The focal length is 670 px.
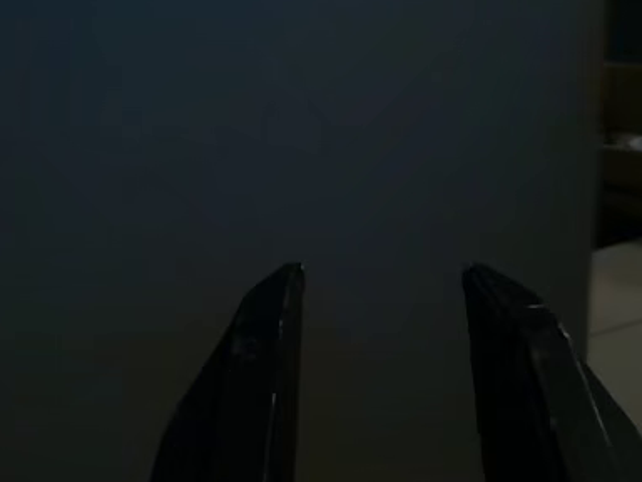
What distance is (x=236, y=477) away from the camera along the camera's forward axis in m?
0.069

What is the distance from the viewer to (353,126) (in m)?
0.457

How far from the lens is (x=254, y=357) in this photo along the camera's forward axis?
0.279 ft

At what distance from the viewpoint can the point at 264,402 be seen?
3.05 inches

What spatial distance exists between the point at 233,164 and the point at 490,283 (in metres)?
0.377

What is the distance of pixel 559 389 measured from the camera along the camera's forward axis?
0.076 meters

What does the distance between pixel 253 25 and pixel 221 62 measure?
3.1 cm

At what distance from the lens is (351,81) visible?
0.435m

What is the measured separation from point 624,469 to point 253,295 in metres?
0.060

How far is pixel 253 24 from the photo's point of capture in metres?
0.403

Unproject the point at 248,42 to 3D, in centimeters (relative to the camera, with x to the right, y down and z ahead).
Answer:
(-4.4, -12.2, 41.0)

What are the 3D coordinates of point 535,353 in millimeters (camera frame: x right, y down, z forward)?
(26, 13, 80)

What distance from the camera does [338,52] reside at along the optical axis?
42.1cm

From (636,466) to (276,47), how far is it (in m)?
0.380

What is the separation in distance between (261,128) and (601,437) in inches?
15.57

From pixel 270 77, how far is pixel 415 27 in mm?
97

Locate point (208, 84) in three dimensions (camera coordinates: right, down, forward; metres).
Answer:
(-0.070, -0.099, 0.423)

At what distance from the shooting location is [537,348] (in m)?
0.080
